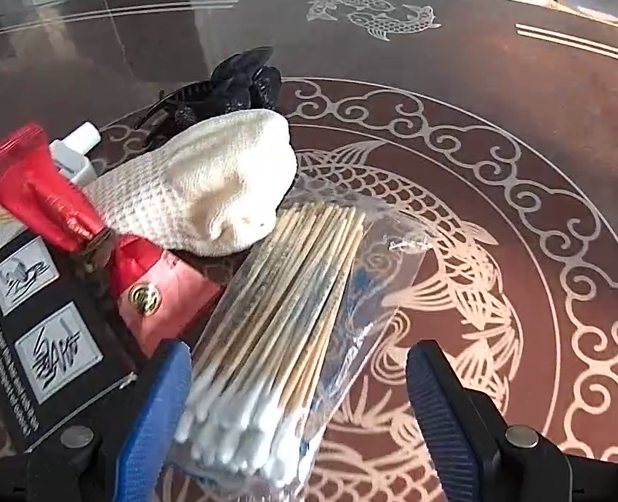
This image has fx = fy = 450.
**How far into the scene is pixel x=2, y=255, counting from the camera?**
17.0 cm

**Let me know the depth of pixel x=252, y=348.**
14.9 cm

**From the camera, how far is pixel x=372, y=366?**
16.7 cm

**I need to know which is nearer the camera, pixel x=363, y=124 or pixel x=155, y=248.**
pixel x=155, y=248

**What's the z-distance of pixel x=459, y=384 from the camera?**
9.3 cm

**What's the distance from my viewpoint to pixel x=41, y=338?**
14.5 cm

